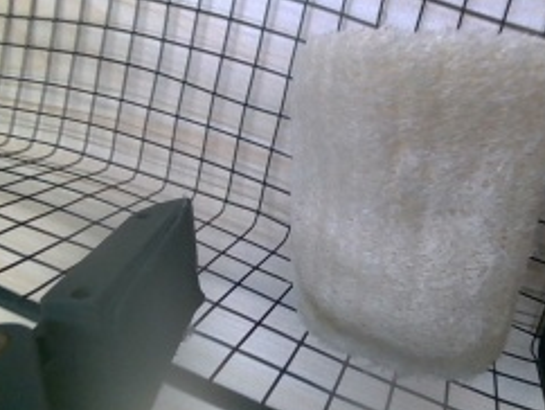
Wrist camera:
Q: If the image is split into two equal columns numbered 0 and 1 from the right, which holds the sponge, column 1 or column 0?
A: Column 0.
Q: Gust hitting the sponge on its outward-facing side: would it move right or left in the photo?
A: Left.
